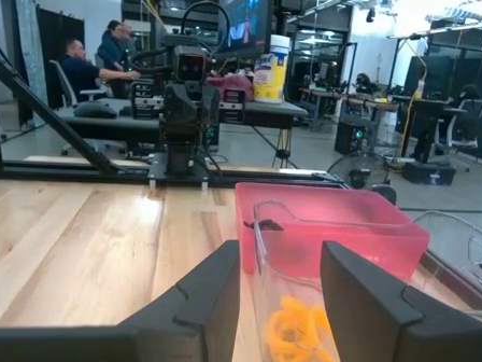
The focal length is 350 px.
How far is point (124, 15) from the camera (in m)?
5.024
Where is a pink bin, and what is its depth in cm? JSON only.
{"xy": [329, 209], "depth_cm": 61.8}
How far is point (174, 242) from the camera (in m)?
0.508
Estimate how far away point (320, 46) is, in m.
5.461
